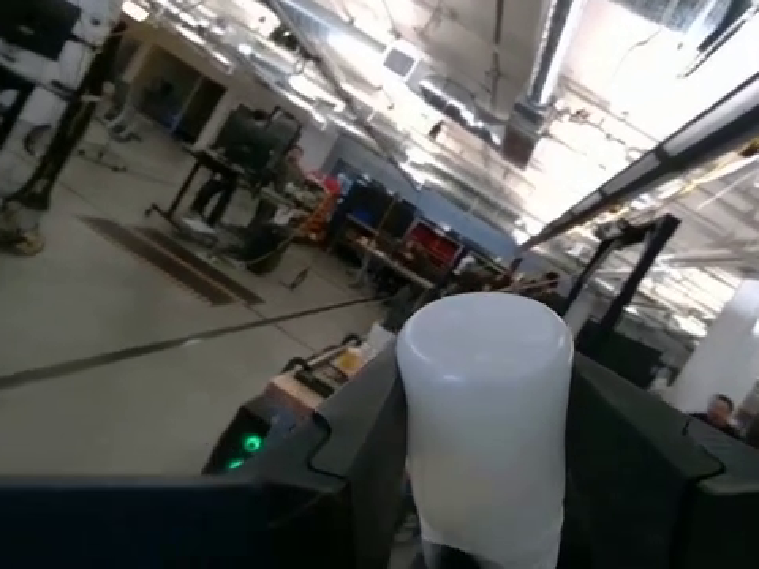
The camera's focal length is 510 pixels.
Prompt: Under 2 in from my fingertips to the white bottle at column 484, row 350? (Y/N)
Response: Y

